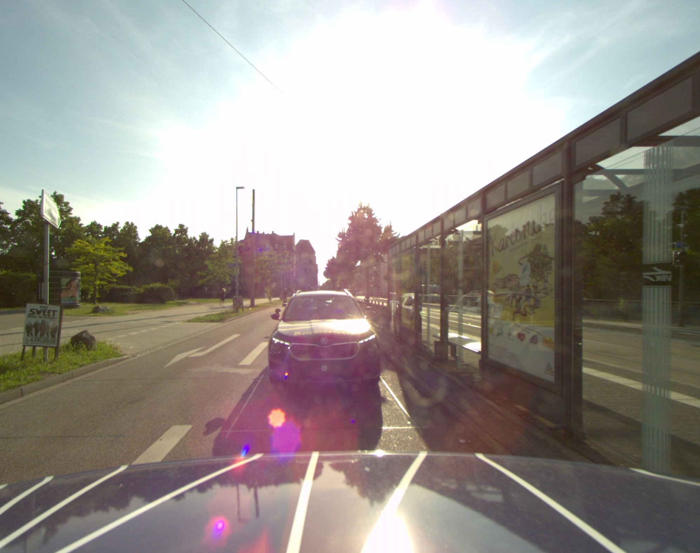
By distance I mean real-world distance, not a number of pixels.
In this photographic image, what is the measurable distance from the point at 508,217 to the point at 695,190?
4.38ft

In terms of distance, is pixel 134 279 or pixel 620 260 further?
pixel 134 279

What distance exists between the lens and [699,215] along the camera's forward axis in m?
20.3

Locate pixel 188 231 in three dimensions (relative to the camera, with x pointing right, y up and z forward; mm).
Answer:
(-29222, 8055, 54835)

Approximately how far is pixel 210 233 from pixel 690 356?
6288 centimetres

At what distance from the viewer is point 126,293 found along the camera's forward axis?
109 feet

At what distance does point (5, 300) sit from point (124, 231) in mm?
28835

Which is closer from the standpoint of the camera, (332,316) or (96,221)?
(332,316)

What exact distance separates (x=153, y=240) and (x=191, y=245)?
6014mm

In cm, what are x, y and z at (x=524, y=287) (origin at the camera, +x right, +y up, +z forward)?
(173, -12, 344)

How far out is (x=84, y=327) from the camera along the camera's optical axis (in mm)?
11708

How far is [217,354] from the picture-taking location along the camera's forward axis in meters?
8.12

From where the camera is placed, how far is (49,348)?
5711 mm

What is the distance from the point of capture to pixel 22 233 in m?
37.0

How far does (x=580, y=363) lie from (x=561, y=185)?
1.49 metres

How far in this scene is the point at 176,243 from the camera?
53155mm

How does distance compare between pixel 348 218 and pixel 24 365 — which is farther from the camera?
pixel 348 218

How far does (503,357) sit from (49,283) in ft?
86.8

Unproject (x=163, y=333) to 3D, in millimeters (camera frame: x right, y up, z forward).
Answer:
(-7265, -2201, 11535)

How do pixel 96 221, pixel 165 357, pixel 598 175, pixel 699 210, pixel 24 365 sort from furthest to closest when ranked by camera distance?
pixel 96 221 → pixel 699 210 → pixel 165 357 → pixel 24 365 → pixel 598 175

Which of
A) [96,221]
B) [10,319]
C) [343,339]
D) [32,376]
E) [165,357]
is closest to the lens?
[343,339]

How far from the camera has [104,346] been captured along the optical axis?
7.74 metres

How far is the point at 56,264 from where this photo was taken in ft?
113
